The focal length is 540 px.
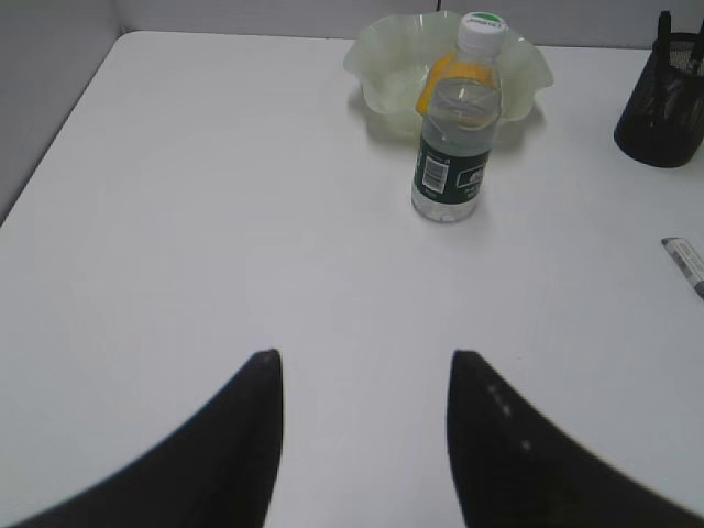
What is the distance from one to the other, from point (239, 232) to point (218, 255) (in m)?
0.030

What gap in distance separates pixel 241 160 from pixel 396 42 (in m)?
0.232

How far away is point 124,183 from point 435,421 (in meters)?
0.346

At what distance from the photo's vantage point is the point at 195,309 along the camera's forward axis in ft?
1.346

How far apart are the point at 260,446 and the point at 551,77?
0.531 meters

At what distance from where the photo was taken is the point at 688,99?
19.18 inches

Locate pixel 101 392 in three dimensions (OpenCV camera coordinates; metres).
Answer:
(-0.167, 0.098, 0.364)

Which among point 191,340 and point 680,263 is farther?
point 680,263

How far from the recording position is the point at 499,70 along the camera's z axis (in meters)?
0.602

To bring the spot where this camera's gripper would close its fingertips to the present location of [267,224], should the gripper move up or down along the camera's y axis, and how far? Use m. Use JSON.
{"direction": "up", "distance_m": 0.053}

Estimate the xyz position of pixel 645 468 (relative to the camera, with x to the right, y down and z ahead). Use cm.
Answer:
(18.4, 14.0, 34.2)

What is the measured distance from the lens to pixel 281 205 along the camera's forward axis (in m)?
0.488

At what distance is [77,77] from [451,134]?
417mm

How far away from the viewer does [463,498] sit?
10.6 cm

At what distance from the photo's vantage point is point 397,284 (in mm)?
432

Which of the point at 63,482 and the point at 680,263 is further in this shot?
the point at 680,263

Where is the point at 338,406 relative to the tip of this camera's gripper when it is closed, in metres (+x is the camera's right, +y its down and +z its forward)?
(-0.012, 0.073, 0.242)

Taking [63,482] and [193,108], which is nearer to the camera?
[63,482]

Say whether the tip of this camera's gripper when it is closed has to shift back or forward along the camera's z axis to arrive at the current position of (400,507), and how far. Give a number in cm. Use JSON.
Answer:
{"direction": "forward", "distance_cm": 20.2}

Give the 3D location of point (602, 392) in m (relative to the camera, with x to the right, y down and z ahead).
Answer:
(0.172, 0.101, 0.375)

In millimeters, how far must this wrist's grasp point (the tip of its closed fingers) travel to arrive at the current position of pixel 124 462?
275

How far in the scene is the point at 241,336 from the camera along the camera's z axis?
0.396m

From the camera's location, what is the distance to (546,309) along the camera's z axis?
0.420m

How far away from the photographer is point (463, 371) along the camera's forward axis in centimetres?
10.6

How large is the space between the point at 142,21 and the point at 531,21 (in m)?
0.480

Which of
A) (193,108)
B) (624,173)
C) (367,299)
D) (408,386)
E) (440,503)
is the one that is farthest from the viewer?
(193,108)

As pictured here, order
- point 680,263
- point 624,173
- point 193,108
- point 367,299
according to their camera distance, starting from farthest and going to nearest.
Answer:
point 193,108 > point 624,173 > point 680,263 > point 367,299
